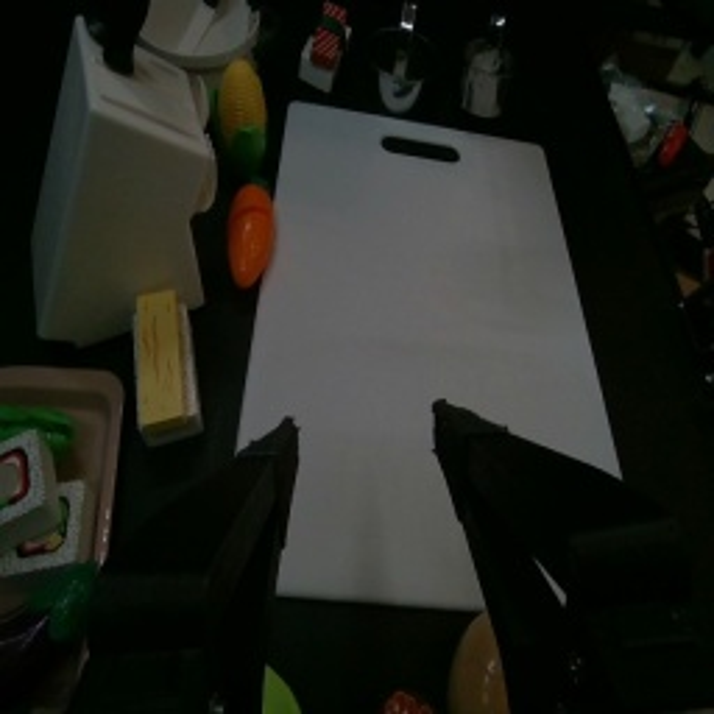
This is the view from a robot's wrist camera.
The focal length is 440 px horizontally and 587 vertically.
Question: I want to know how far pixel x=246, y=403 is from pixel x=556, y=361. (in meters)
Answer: roughly 0.250 meters

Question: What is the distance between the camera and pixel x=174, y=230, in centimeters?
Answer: roughly 28.3 centimeters

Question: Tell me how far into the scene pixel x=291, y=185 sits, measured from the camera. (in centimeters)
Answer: roughly 40.7 centimeters

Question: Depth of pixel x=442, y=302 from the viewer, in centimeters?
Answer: roughly 37.3 centimeters

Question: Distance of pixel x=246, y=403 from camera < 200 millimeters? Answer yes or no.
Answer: no

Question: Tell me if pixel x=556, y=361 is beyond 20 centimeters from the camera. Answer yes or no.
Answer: yes

